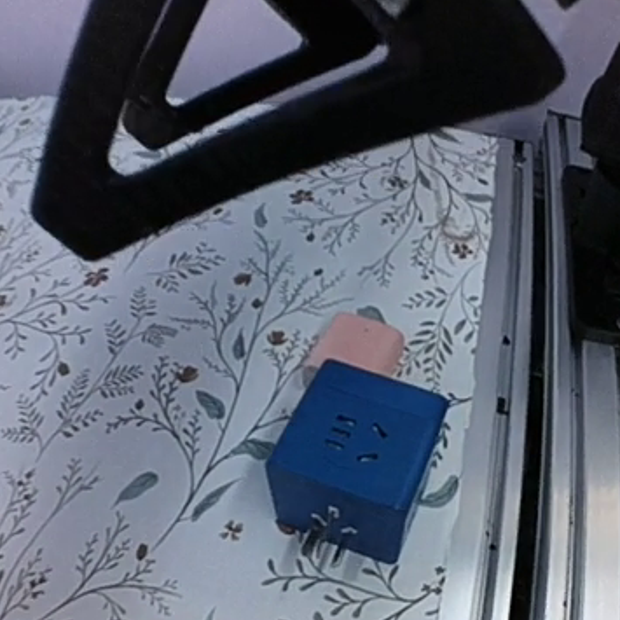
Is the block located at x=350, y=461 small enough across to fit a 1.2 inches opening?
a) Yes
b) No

b

